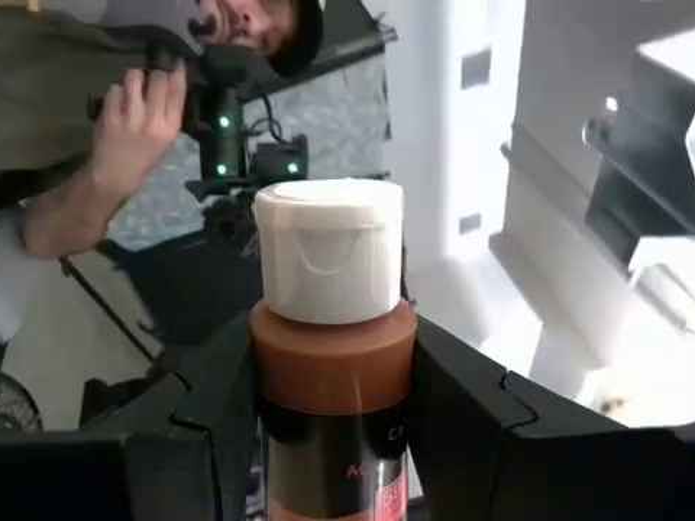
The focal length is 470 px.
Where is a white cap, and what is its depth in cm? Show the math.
Location: (327, 248)
Endpoints: (261, 251), (401, 251)
Size in pixels = 401 - 261 = 140 px
Real size ≈ 2.7 cm
Depth = focal length * real size / size in pixels = 470 * 2.7 / 140 = 9.1 cm
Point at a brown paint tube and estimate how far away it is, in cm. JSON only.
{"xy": [333, 379], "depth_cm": 8.4}
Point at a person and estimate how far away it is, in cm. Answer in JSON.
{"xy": [18, 117], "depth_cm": 63.5}
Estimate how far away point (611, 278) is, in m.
2.502
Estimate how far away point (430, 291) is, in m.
3.414
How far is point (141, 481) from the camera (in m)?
0.040
